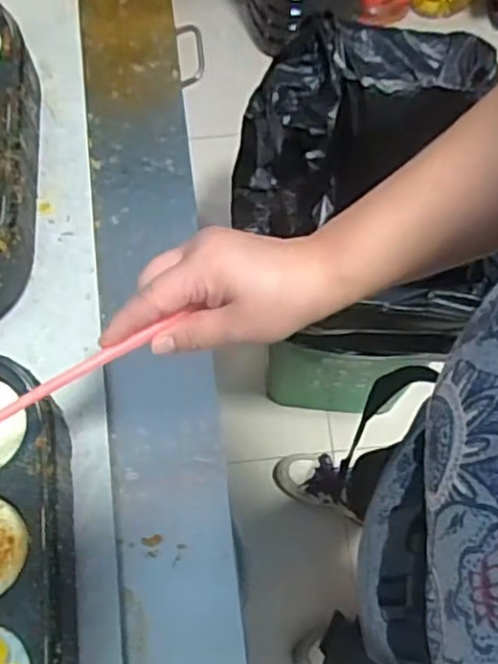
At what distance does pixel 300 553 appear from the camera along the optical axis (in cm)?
121.7

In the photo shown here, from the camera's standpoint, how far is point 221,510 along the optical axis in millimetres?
527

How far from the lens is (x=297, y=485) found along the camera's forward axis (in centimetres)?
126.3

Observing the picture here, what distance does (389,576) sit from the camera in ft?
1.07

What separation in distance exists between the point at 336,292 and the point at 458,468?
0.17 metres

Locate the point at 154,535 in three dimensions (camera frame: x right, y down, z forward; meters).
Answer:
(-0.076, 0.166, 0.516)

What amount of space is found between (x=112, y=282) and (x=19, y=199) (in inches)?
3.91

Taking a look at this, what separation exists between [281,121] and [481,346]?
83.7cm

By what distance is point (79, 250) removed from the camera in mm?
620

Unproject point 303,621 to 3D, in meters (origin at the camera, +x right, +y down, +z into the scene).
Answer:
(0.100, 0.534, 1.143)

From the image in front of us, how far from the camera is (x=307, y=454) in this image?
1.31 m

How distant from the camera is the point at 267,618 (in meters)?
1.14

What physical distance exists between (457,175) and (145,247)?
0.33 meters

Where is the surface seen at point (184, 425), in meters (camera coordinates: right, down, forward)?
(-0.055, 0.082, 0.559)

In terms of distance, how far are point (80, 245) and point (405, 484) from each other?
382 mm

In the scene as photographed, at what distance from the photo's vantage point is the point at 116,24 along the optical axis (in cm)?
76.3

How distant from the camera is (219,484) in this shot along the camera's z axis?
537 mm
